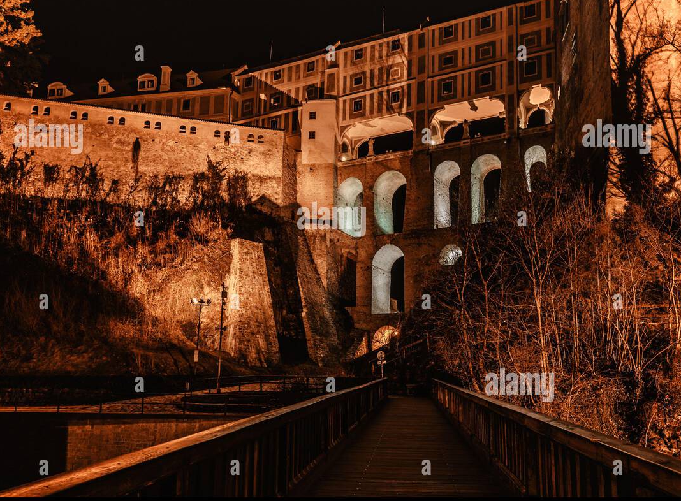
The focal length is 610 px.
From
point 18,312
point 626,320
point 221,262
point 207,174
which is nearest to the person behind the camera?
point 626,320

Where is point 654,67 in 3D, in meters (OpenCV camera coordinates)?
(12.97, -7.57, 25.26)

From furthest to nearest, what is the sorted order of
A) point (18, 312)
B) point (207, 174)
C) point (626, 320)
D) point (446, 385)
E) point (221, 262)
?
point (207, 174) → point (221, 262) → point (18, 312) → point (626, 320) → point (446, 385)

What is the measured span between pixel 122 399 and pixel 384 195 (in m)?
28.1

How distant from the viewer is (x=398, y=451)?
8.53 meters

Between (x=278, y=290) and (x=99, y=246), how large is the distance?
10593 millimetres

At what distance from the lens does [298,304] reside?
123ft

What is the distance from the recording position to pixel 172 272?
33399 mm

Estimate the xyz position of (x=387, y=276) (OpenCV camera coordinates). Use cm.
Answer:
(345, 195, 4487)

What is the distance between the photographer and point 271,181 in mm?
42205

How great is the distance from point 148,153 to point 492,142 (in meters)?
23.1

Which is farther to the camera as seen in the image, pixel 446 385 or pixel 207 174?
pixel 207 174

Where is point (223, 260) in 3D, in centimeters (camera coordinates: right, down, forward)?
(-662, 56, 3422)

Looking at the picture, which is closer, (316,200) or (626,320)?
(626,320)

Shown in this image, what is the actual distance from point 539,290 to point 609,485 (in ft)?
49.5

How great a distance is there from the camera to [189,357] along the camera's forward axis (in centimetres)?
2852

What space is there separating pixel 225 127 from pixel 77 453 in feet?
93.8

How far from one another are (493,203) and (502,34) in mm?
12178

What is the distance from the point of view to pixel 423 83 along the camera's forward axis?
42409mm

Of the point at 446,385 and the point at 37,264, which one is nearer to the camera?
the point at 446,385

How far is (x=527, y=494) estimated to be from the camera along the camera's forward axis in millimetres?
5228

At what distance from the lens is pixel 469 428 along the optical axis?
374 inches

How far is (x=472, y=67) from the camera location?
41.1m
